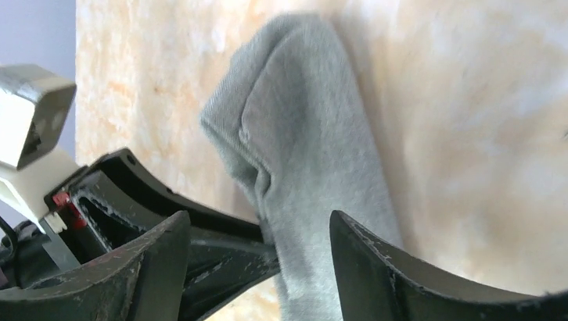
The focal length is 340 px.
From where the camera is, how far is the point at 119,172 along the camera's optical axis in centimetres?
19.4

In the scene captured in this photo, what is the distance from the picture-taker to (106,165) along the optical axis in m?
0.19

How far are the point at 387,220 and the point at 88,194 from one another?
0.471ft

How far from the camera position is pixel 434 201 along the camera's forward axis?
16.1 centimetres

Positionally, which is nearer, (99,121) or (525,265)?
(525,265)

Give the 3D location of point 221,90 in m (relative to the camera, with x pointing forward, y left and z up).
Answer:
(0.159, 0.029, 0.033)

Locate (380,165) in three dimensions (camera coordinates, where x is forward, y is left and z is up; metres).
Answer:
(0.168, -0.047, -0.003)

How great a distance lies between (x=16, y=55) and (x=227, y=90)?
1.569 feet

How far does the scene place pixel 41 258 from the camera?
0.17 meters

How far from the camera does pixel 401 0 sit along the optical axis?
16.4 cm

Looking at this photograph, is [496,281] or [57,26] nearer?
[496,281]

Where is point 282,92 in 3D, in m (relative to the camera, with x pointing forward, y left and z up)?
(0.168, 0.001, 0.033)

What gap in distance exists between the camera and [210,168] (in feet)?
0.91

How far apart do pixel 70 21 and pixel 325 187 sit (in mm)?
509

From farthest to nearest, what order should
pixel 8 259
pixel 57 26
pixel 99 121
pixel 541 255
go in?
pixel 57 26 → pixel 99 121 → pixel 8 259 → pixel 541 255

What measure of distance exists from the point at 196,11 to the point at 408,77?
7.31 inches

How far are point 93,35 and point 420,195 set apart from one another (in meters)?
0.44

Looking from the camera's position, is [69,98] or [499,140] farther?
[69,98]

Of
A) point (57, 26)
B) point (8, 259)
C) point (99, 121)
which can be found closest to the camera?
point (8, 259)

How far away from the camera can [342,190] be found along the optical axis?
17.7cm

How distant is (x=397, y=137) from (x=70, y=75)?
21.00 inches

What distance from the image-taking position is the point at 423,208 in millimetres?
165

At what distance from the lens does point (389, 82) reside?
0.17 metres
